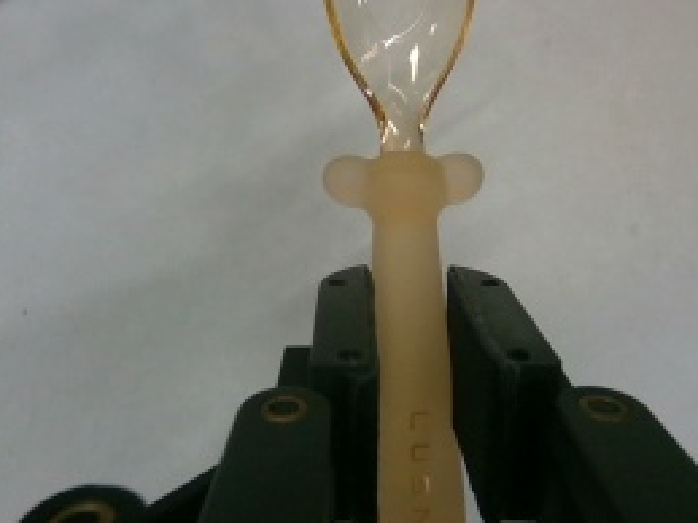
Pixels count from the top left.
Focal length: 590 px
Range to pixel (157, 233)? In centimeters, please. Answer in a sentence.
It's about 13.5 cm away.
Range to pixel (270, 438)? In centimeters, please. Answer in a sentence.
It's about 6.4 cm away.
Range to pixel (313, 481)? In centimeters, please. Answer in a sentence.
It's about 5.7 cm away.
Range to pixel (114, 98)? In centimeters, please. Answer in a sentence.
It's about 13.9 cm away.
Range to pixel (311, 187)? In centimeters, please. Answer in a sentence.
It's about 14.2 cm away.
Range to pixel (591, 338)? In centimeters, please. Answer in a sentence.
It's about 14.7 cm away.
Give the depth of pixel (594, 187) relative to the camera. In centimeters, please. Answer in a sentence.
I'd estimate 15.4 cm.
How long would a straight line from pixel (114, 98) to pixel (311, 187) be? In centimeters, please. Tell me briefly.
~5.0 cm
